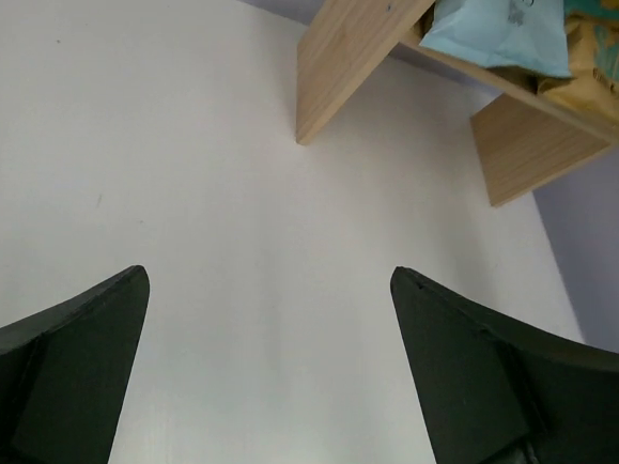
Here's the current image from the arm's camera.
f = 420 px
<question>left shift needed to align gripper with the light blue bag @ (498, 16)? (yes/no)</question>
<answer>No.</answer>
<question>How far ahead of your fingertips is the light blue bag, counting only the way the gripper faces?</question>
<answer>Around 33.4 cm.</answer>
